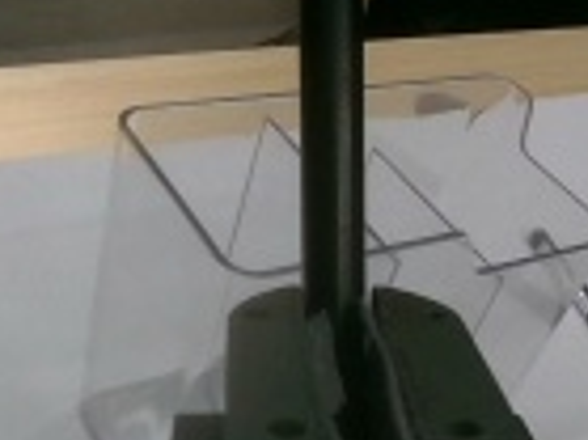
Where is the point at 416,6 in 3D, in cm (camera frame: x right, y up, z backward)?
(19.4, 33.9, -152.4)

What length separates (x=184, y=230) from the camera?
7.41 inches

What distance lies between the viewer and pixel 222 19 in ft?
6.488

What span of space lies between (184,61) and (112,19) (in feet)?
4.663

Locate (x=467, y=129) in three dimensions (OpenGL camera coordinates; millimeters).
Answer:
(51, 27, -282)

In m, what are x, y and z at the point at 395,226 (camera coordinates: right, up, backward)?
(0.028, -0.002, -0.261)

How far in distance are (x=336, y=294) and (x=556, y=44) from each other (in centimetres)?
59.1

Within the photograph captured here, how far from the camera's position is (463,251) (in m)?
0.213

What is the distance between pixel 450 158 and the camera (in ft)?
0.938

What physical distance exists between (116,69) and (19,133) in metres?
0.080

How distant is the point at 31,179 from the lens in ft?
1.136

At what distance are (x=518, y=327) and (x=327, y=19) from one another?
0.594ft

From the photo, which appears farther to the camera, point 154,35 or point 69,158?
point 154,35

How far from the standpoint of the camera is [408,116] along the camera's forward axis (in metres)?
0.266

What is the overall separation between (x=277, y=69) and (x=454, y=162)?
24.1 cm

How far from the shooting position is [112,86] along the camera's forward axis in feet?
1.498

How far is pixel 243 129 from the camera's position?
0.763ft

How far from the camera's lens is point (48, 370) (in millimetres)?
274

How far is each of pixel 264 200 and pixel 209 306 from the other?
0.056m
